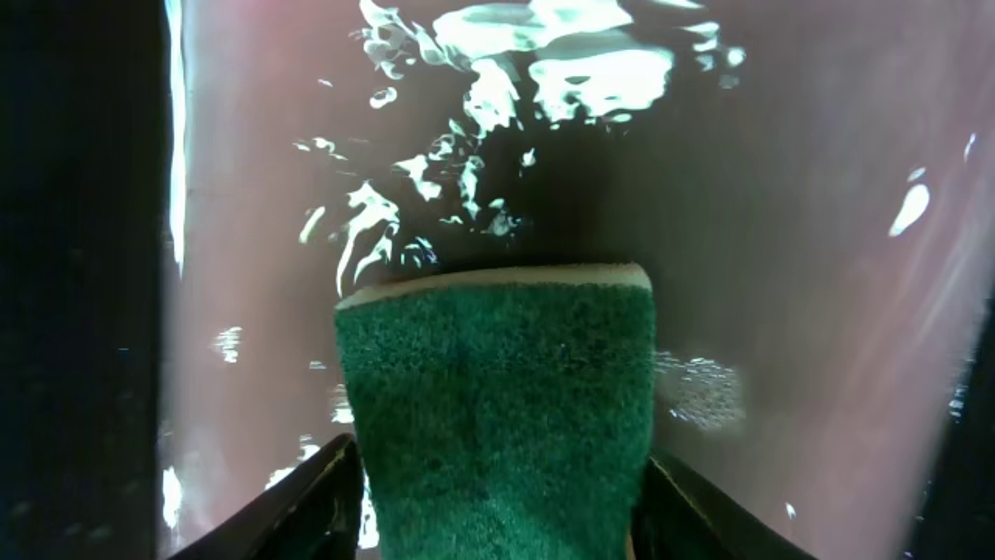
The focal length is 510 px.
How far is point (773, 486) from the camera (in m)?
0.11
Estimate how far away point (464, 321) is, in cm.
8.1
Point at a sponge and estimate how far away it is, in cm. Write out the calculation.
Location: (495, 357)
Edges: (353, 413), (652, 413)
Span in the image = 652 - 353 = 299 px
True span ≈ 5.0 cm
Depth = focal length * true span / span in the image = 510 * 5.0 / 299 = 8.5 cm
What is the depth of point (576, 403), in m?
0.08
